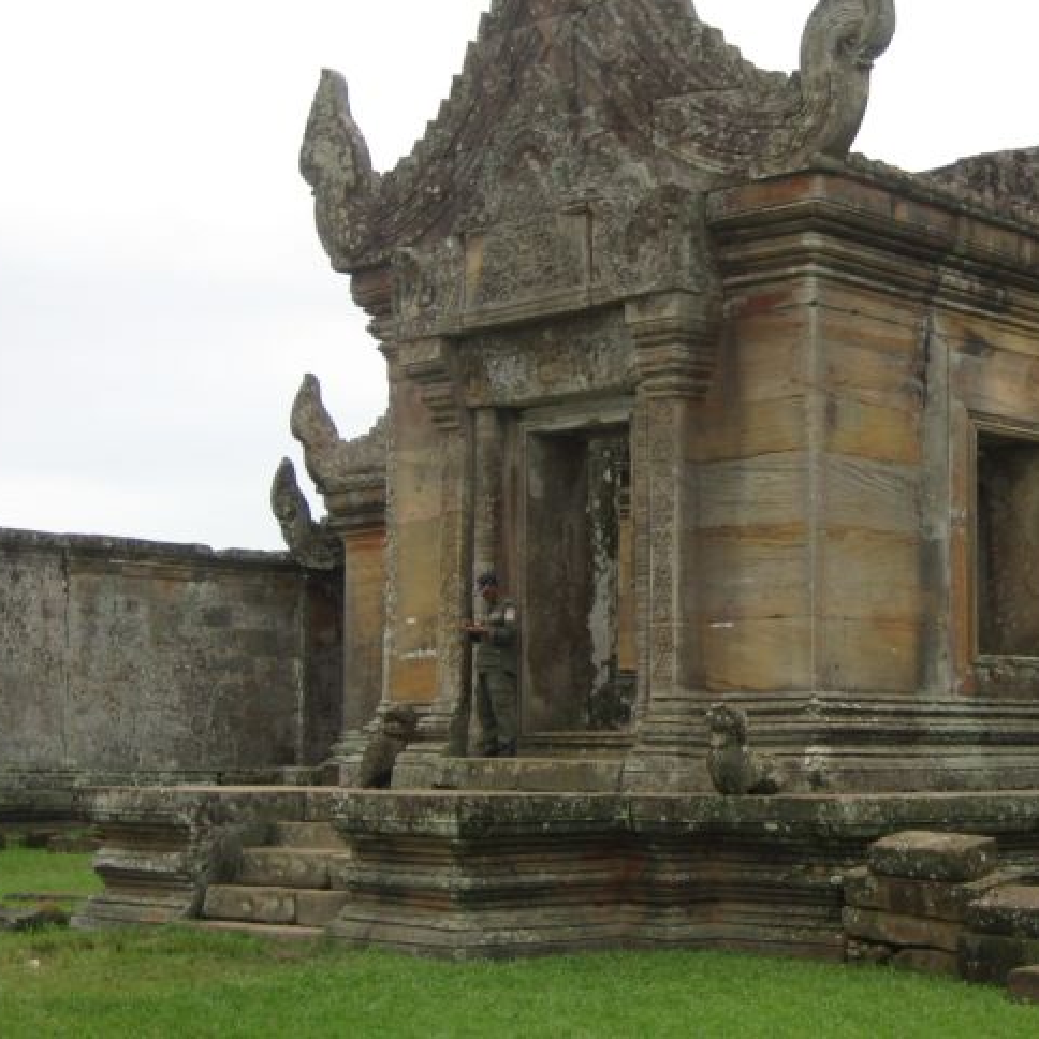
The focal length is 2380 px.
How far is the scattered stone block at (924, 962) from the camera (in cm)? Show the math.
Endpoints: (890, 955), (959, 964)
Actual size ≈ 35.4 cm
Size in the image = sqrt((959 - 890)^2 + (964 - 955)^2) = 70 px
Distance from the camera = focal length * actual size / size in the image = 2380 * 35.4 / 70 = 1203.6 cm
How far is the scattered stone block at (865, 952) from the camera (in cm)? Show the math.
Endpoints: (843, 949), (895, 954)
Actual size ≈ 27.0 cm
Size in the image = sqrt((895 - 843)^2 + (954 - 949)^2) = 52 px
Distance from the camera = focal length * actual size / size in the image = 2380 * 27.0 / 52 = 1235.8 cm
